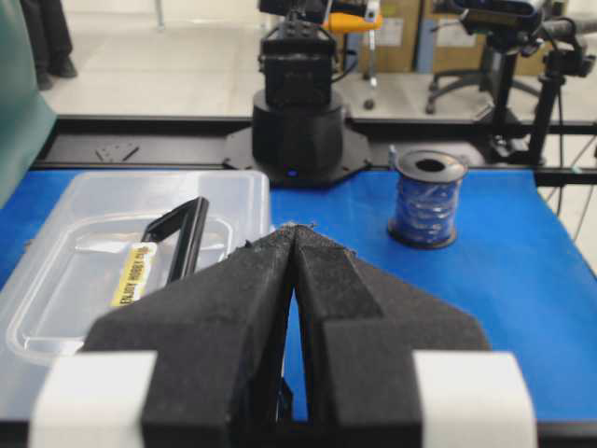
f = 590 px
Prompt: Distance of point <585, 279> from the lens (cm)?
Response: 51.8 cm.

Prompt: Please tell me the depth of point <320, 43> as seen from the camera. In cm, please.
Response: 59.6 cm.

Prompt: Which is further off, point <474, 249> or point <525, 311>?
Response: Point <474, 249>.

